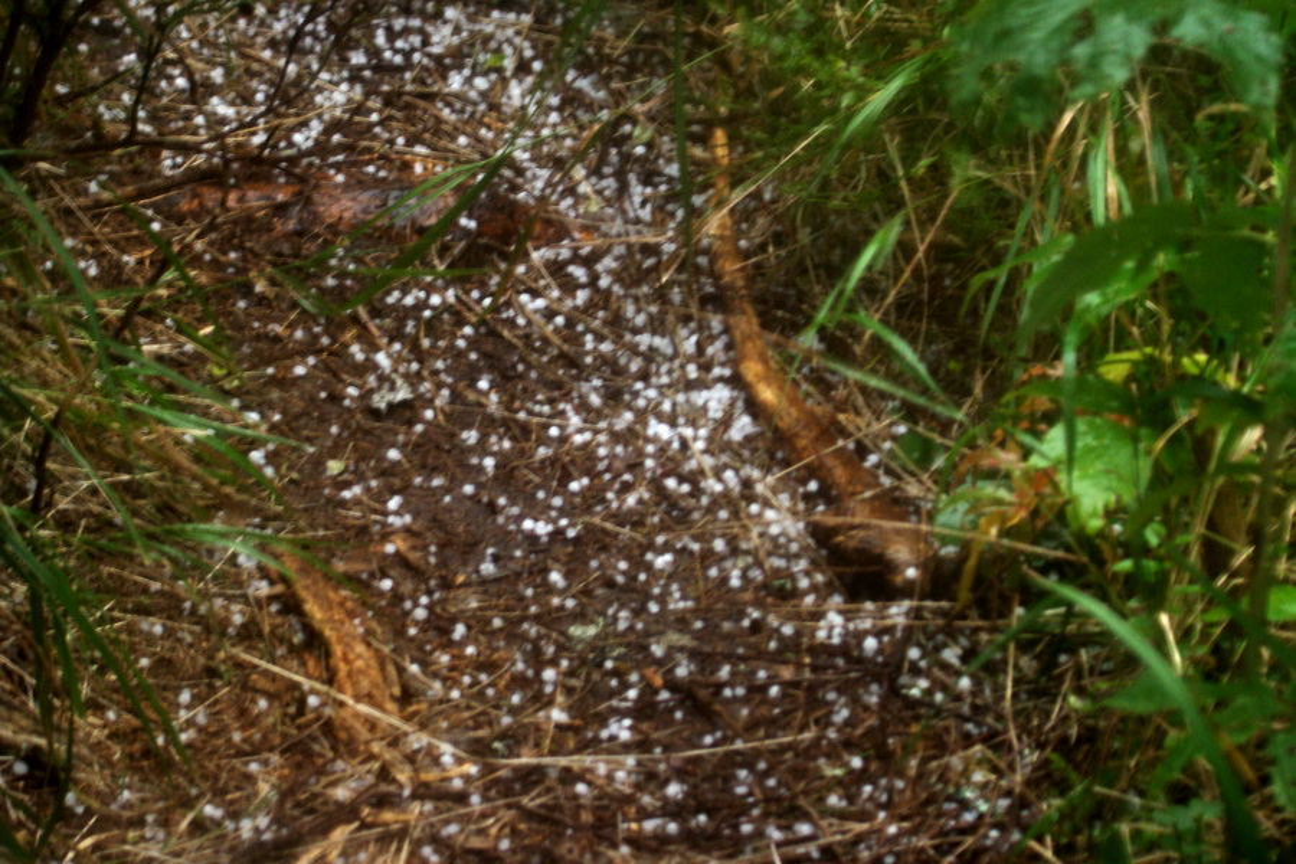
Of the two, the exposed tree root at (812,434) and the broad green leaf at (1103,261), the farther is the exposed tree root.
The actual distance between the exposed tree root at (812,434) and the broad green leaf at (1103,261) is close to 21.5 inches.
